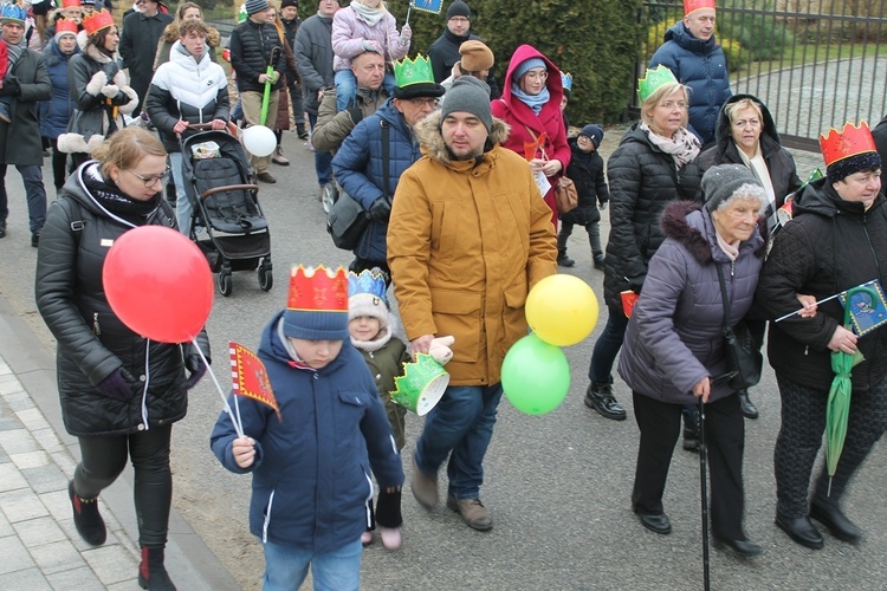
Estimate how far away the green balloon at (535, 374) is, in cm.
448.8
